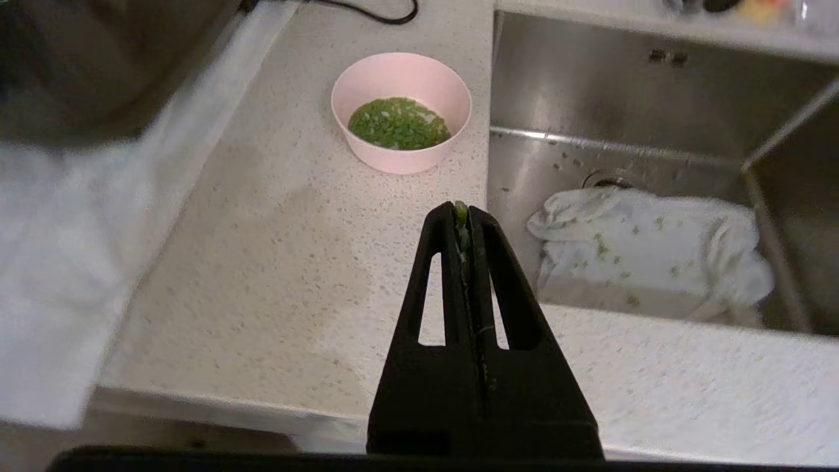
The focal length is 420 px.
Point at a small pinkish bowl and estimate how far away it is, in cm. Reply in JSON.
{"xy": [402, 163], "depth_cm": 33.5}
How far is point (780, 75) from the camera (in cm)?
53.4
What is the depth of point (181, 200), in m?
0.336
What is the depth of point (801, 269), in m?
0.549
